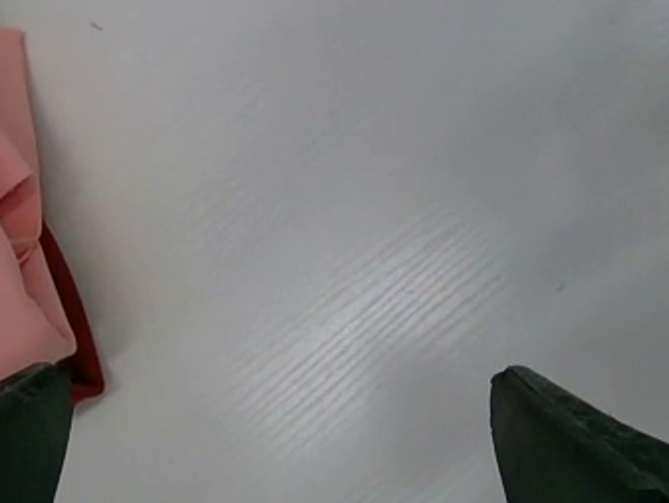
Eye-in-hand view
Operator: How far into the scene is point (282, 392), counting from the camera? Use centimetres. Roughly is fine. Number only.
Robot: 31
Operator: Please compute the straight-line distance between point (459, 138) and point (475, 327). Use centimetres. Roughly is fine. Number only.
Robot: 7
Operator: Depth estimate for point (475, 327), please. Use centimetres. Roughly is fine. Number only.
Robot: 30
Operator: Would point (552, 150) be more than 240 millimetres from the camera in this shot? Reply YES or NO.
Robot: YES.
